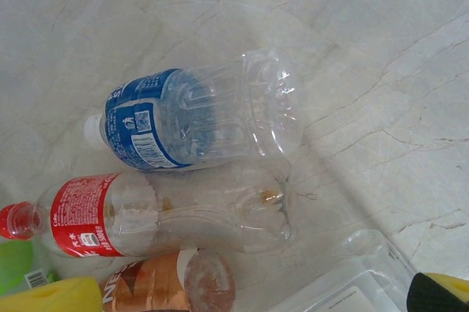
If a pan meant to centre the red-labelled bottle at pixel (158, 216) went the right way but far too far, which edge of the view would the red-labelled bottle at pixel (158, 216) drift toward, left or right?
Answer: right
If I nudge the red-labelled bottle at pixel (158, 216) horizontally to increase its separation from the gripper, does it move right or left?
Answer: left
